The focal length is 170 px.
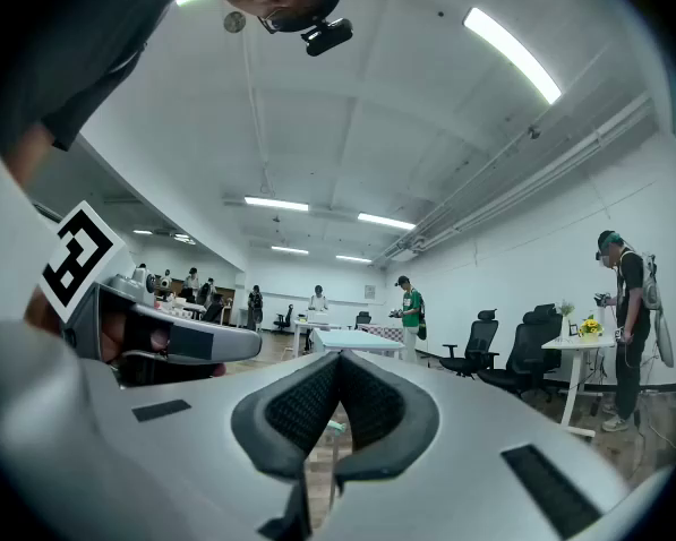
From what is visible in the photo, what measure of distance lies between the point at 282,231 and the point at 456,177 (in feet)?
15.321

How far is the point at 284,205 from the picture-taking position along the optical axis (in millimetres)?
3624

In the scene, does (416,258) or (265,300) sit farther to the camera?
(265,300)

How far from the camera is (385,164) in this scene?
273.9 cm

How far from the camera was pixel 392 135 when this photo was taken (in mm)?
2188

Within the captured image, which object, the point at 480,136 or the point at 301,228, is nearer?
the point at 480,136

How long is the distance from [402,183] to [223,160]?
11.862ft

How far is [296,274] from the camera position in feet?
20.055

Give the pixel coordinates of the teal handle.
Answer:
(335,427)

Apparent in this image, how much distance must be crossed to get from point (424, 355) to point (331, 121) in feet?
17.538

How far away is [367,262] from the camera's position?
608.2 cm

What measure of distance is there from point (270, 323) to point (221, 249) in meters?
2.891

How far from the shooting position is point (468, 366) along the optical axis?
5.421ft

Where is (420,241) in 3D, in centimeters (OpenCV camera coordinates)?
(212.1, -73.8, 408.2)

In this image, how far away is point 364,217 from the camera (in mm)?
3127

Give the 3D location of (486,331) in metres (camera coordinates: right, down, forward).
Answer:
(1.960, 0.820, 1.768)

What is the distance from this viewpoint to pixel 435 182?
2.915m

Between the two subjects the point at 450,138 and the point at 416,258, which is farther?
the point at 416,258
